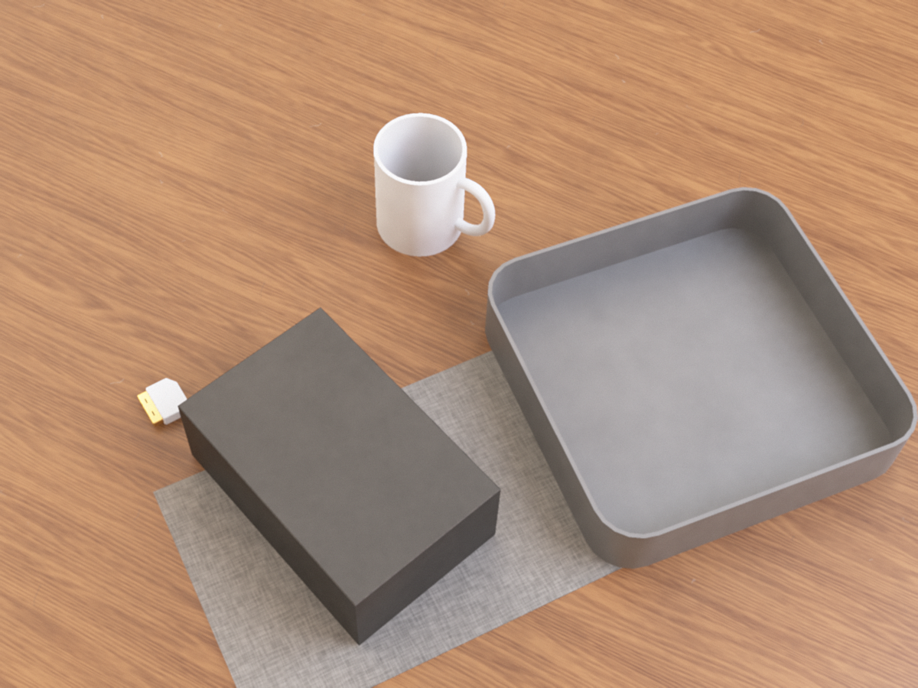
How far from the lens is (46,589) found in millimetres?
1075

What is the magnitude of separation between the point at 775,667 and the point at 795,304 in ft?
1.119

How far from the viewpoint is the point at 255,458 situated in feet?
3.428

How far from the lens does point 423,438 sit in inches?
41.65

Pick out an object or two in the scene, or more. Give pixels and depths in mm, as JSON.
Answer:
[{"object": "bin", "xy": [694, 374], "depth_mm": 1191}, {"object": "box", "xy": [340, 472], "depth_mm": 1040}]

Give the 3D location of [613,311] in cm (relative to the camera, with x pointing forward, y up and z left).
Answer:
(122.4, 2.9, -13.8)

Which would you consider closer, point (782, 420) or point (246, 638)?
point (246, 638)

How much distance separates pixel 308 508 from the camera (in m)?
1.024

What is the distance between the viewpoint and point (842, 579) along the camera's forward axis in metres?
1.098

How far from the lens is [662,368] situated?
119.4 centimetres

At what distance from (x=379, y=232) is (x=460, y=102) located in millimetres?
180

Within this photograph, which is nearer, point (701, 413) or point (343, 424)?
point (343, 424)

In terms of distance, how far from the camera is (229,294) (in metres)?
1.227

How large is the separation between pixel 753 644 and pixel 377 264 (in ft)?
1.539

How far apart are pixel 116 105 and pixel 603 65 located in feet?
1.601

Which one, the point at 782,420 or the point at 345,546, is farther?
the point at 782,420

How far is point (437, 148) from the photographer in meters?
1.240

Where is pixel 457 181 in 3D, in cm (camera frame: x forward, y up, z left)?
(119.0, 14.2, 0.1)
